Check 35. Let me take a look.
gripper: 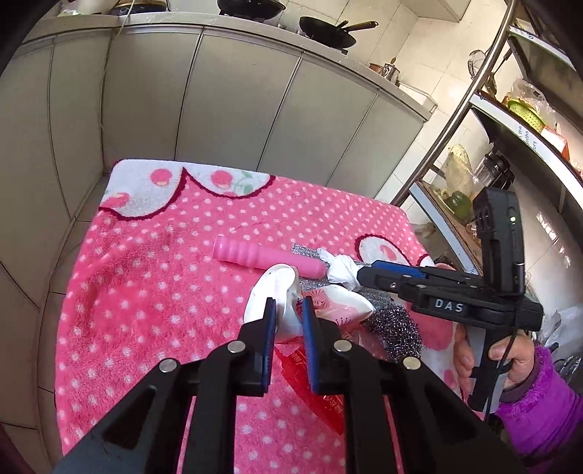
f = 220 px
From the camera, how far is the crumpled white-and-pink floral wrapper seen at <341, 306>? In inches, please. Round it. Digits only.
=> 6
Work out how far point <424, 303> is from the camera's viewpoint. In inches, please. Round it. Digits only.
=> 5
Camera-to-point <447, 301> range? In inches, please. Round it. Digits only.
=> 5
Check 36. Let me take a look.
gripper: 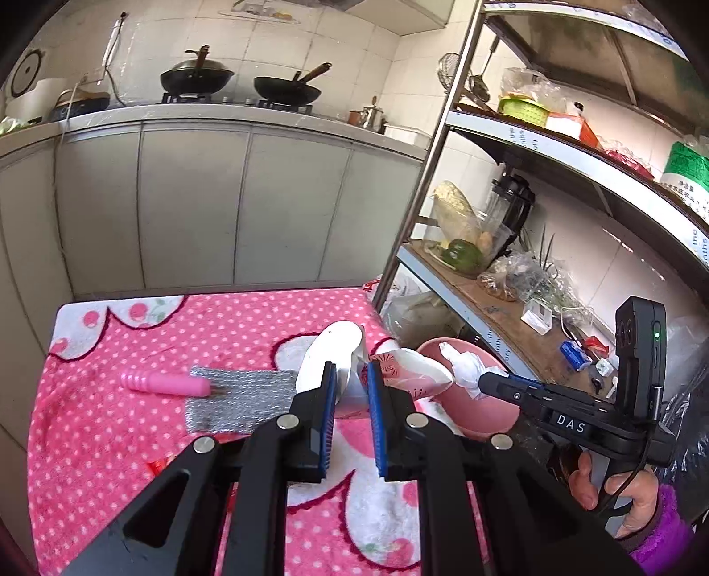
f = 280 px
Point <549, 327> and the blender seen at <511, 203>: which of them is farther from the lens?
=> blender seen at <511, 203>
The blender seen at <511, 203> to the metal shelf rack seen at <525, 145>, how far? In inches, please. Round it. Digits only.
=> 11
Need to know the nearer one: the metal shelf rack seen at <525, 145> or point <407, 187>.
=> metal shelf rack seen at <525, 145>
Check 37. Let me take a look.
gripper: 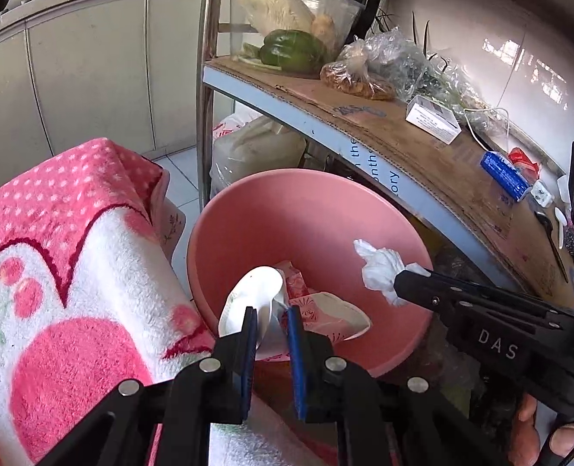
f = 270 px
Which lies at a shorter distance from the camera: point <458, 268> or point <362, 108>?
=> point <362, 108>
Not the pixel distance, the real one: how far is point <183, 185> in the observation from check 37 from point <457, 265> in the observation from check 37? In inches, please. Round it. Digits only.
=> 36
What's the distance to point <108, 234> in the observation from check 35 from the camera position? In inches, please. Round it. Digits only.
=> 7
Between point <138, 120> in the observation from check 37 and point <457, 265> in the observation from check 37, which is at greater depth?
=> point <138, 120> in the observation from check 37
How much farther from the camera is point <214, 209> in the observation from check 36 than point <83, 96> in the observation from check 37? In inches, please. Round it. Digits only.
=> 12
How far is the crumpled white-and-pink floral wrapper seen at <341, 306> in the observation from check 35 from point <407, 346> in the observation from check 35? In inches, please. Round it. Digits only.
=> 3
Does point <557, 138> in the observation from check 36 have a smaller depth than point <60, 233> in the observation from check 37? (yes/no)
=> no
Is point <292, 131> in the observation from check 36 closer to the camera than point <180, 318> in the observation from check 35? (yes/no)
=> no
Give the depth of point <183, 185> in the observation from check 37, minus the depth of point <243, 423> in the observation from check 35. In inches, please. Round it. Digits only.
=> 31
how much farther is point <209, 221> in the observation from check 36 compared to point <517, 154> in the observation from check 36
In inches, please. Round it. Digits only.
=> 6
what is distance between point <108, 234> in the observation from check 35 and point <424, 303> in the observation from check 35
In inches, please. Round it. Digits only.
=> 11
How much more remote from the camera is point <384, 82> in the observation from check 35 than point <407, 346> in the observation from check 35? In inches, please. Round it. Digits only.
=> 22
